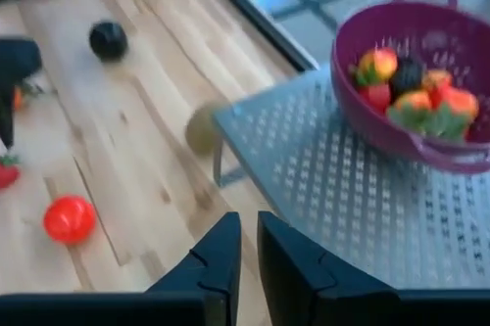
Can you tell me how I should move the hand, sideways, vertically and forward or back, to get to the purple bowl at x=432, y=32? 6.8 in right, then 2.9 in up, then 8.2 in forward
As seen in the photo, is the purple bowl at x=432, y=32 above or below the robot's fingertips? above
